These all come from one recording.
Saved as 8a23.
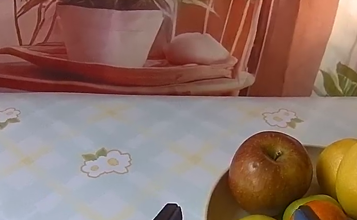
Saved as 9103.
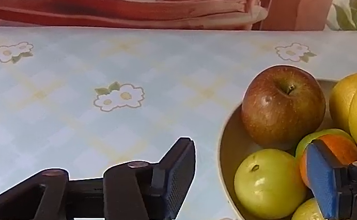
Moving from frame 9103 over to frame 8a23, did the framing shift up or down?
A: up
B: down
A: up
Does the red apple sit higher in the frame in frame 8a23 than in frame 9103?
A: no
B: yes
A: no
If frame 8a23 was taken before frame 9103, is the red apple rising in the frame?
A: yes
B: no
A: yes
